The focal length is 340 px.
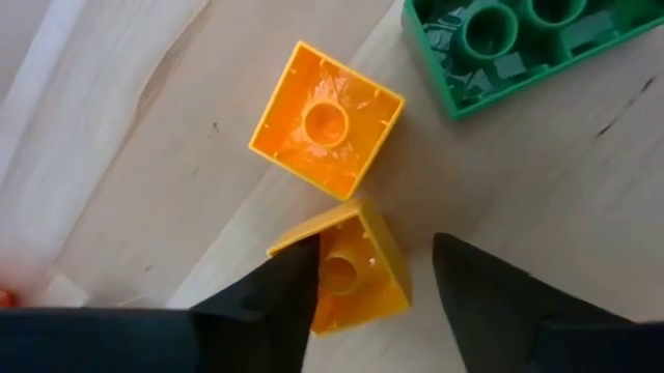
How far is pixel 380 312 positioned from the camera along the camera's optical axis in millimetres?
94

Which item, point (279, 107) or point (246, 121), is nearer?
point (279, 107)

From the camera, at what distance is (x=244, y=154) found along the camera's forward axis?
116 mm

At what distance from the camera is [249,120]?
0.372ft

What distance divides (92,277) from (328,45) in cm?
12.8

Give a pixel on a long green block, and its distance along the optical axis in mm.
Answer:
(509, 41), 81 mm

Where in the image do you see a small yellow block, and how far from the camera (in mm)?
(348, 271), 99 mm

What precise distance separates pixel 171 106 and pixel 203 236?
1.88 inches

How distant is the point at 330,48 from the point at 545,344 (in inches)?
3.71

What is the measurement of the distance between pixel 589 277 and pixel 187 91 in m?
0.149

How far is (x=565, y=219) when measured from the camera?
107 millimetres

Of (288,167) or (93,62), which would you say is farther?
(93,62)

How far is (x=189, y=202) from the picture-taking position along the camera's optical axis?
0.400 ft

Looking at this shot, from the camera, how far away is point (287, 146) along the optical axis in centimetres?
9.3

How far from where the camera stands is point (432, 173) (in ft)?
0.360

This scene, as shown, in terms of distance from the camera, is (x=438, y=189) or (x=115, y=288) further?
(x=115, y=288)

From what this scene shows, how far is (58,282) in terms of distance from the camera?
0.445ft

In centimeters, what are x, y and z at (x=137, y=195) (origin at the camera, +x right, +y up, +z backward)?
(-7.3, -0.2, -12.4)

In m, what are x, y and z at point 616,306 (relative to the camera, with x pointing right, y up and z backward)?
(0.094, -0.039, -0.111)
